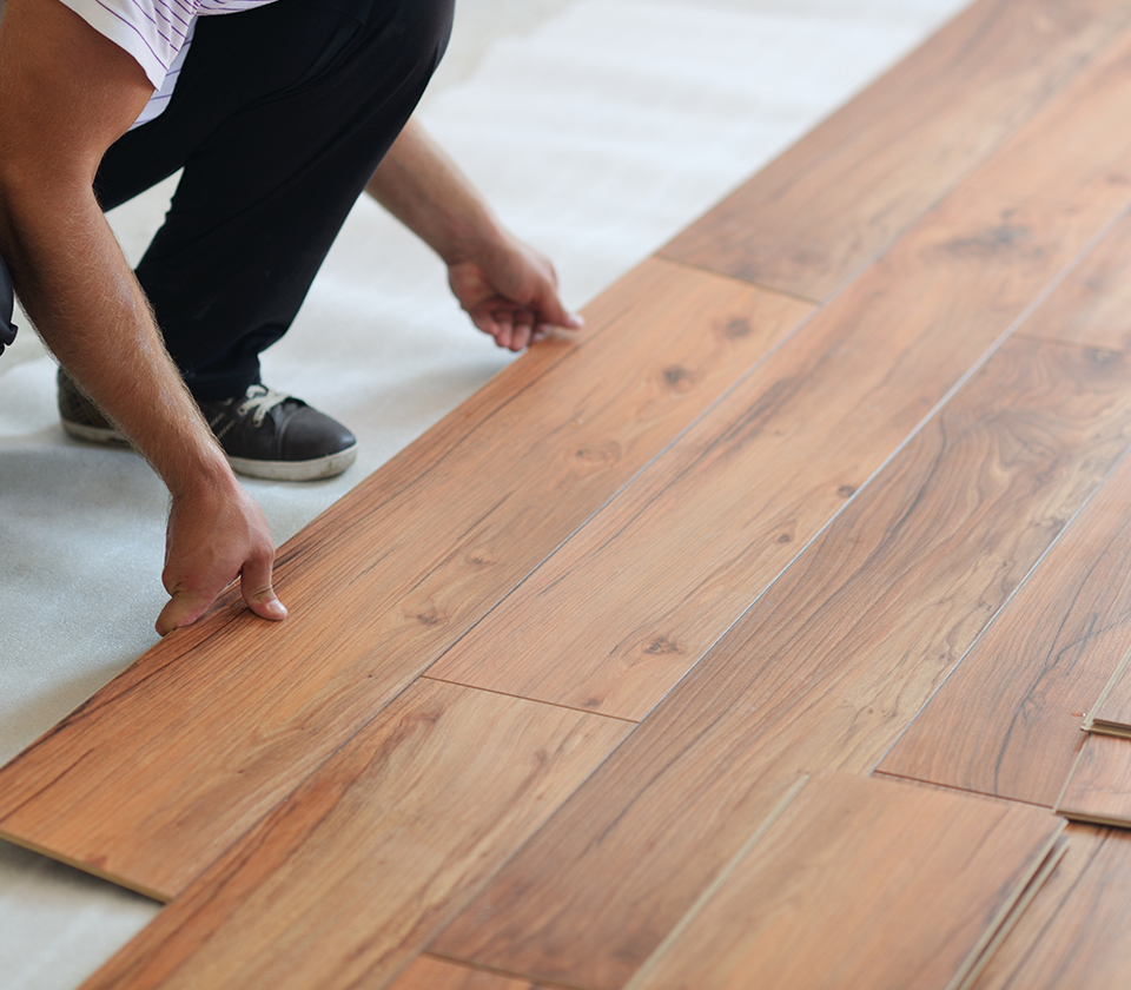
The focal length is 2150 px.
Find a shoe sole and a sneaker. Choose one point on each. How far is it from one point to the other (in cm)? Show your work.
Shoe sole: pixel (236, 462), depth: about 202.1 cm
Sneaker: pixel (243, 431), depth: about 201.3 cm
Difference across the image: about 3.0 cm
Depth difference = 202.1 - 201.3 = 0.8 cm
Distance = sqrt(difference across the image^2 + depth difference^2) = sqrt(3.0^2 + 0.8^2) = 3.1 cm
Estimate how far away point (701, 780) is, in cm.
162.5
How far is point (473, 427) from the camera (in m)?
2.037
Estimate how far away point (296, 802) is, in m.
1.621
